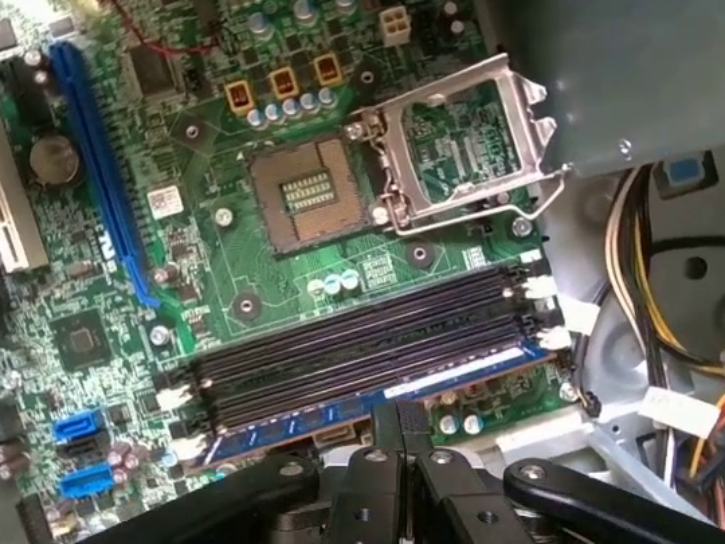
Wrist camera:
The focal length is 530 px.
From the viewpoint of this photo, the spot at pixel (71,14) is 21.1 cm away.
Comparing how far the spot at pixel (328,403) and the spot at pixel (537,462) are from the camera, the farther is the spot at pixel (328,403).
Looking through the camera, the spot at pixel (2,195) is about 20.3 cm away.
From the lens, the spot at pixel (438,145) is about 21.6 cm away.
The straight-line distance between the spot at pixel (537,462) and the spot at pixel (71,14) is 23.5 cm.
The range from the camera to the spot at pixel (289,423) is 20.6 cm.
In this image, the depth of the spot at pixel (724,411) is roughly 19.2 cm.
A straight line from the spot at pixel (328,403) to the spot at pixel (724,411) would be 14.5 cm long.
